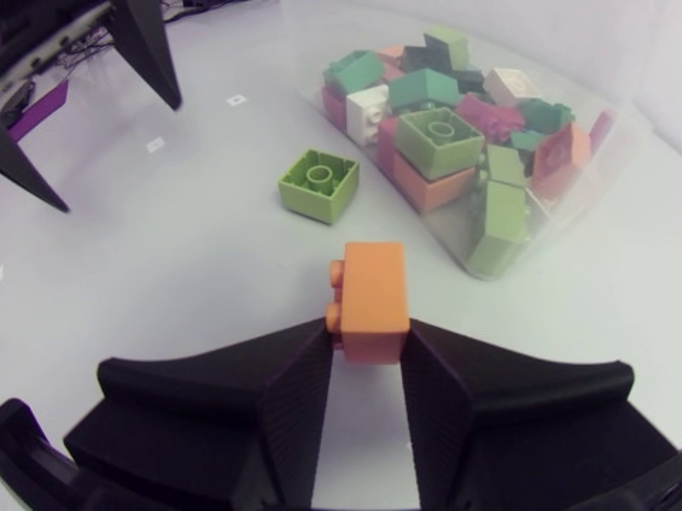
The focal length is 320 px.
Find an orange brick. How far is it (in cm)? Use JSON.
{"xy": [375, 297], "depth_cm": 9.1}
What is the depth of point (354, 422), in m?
0.111
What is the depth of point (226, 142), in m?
0.218
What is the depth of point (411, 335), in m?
0.082
